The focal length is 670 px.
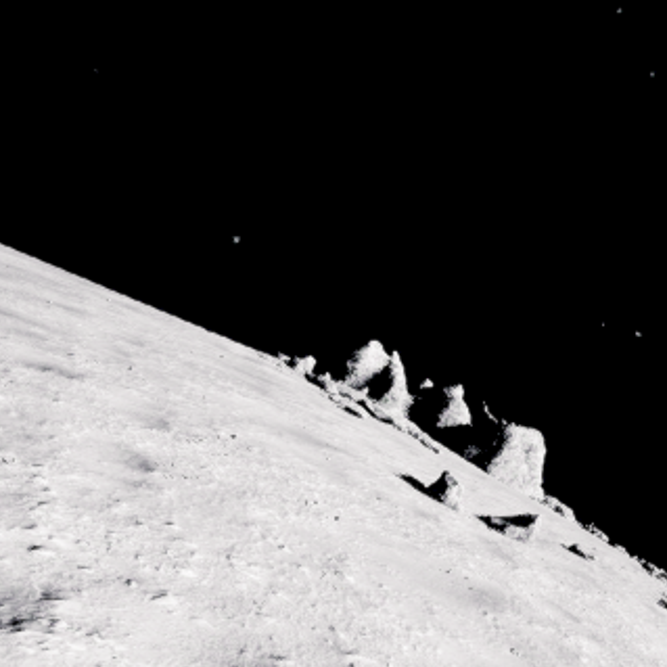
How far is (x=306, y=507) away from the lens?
5442mm

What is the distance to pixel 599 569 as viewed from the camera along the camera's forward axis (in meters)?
10.2

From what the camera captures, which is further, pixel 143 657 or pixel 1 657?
pixel 143 657

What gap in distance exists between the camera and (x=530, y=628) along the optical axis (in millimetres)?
4837

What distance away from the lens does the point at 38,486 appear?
3.68 meters

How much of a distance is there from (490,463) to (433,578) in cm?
2014

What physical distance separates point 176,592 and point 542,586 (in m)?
4.92

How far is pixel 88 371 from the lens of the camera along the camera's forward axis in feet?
23.2

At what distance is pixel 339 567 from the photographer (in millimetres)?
4285

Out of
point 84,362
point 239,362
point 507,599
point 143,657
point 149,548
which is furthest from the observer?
point 239,362

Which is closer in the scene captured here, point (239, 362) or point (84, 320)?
point (84, 320)

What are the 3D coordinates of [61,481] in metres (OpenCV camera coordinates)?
(-1.46, 0.85, 3.87)

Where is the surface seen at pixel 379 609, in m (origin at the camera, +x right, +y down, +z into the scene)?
(0.28, 1.67, 3.82)

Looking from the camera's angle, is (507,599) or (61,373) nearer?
(507,599)

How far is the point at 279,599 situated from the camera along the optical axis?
11.2 ft

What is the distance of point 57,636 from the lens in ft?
7.68

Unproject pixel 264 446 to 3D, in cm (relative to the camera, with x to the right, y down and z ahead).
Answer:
(-69, 125, 716)

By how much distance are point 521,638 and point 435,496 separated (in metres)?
4.60

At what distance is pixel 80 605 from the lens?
2.62 metres

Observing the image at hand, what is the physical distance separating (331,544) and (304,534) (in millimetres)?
211

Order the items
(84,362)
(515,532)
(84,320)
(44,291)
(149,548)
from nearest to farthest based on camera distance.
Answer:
1. (149,548)
2. (84,362)
3. (515,532)
4. (84,320)
5. (44,291)

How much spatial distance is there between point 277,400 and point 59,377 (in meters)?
5.35

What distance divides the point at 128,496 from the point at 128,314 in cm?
947
